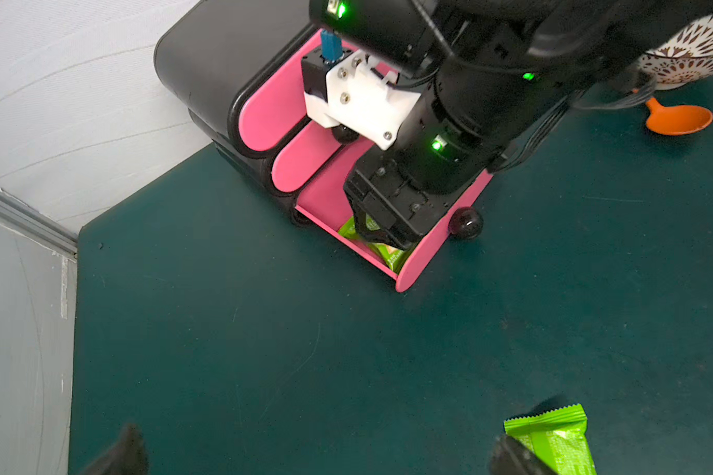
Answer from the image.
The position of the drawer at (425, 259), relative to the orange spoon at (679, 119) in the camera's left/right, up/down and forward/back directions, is 226 millimeters to the left, 120 millimeters down and 24 millimeters forward.
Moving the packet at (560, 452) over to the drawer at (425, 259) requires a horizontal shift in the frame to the left.
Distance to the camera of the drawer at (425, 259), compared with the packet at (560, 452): farther.
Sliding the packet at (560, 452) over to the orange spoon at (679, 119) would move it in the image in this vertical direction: up.
